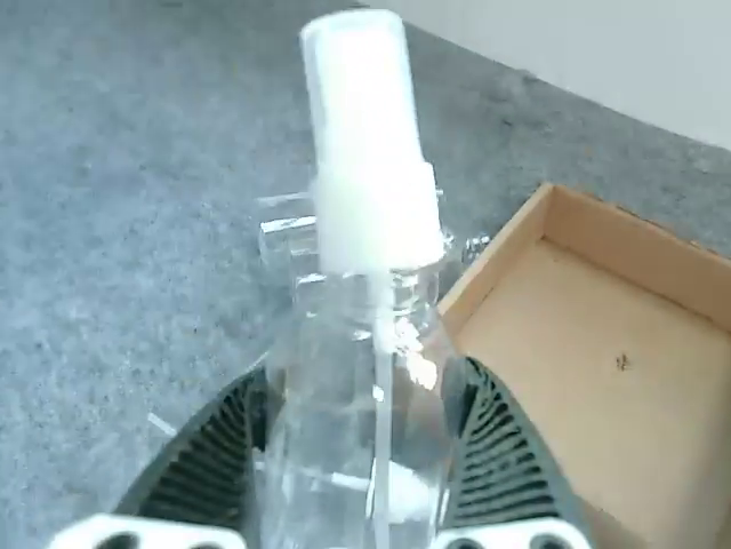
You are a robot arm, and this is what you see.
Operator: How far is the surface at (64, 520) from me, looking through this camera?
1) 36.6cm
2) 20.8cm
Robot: 2
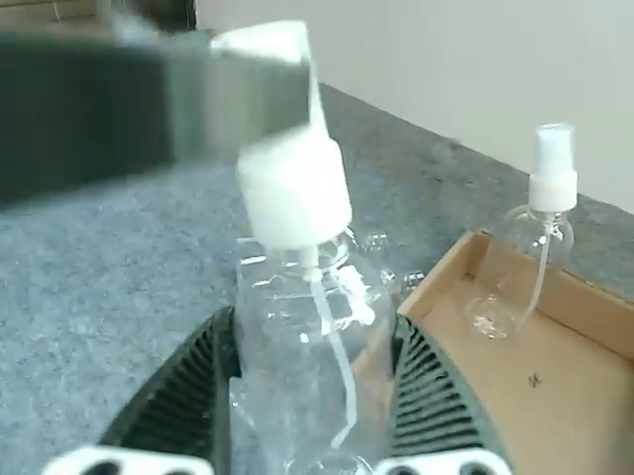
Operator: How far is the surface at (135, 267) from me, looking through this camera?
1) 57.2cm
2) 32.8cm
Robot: 2
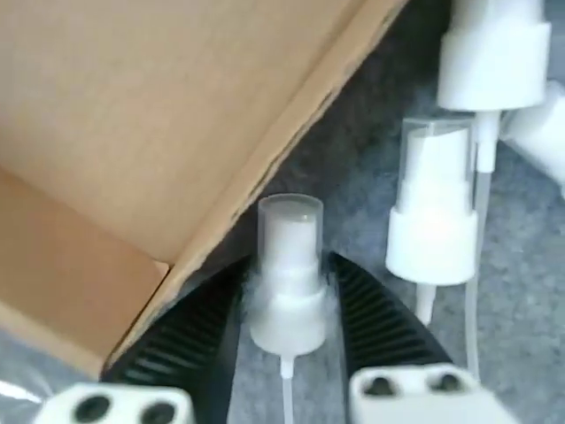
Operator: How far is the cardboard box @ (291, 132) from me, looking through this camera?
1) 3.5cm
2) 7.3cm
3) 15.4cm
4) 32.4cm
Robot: 2
